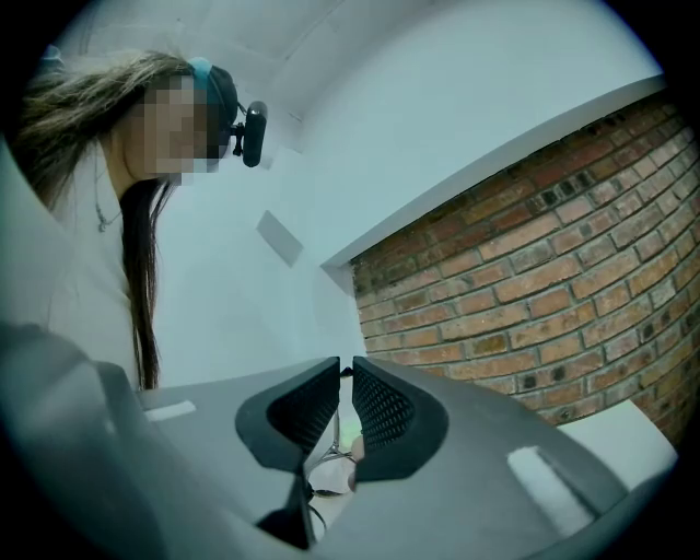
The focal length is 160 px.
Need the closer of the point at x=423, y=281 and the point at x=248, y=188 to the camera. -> the point at x=423, y=281
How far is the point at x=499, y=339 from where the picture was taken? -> 32.6 centimetres
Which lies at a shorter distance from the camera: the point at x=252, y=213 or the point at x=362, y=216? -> the point at x=362, y=216
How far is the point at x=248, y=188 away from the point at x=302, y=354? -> 82.6 centimetres
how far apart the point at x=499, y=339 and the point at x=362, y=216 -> 53.3 centimetres
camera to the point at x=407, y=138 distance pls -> 42.2 centimetres
